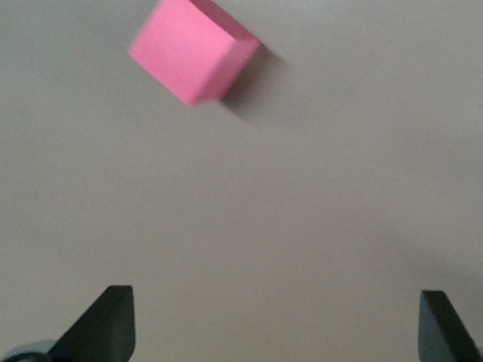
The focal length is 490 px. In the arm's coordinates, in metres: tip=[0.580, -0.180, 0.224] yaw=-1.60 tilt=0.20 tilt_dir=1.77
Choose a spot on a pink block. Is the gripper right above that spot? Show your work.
Pink block: at (192, 45)
Spot straight below the gripper: (351, 171)
Gap right in the image ≈ -0.102 m
Gap up in the image ≈ 0.099 m
Image right, in the arm's axes = (cos(yaw), sin(yaw)) = (cos(-1.60), sin(-1.60)) = (-0.029, -1.000)
Image up, in the arm's axes = (-sin(yaw), cos(yaw)) = (1.000, -0.029)
Move = gap right × image right + gap up × image up = -0.102 × (-0.029, -1.000) + 0.099 × (1.000, -0.029) = (0.102, 0.099) m
Goal = tip + move = (0.580, -0.180) + (0.102, 0.099) = (0.682, -0.081) m
Distance to move = √(0.102² + 0.099²) = 0.142 m
Lined up (within 0.02 m)? 0.142 ≥ 0.02, so no
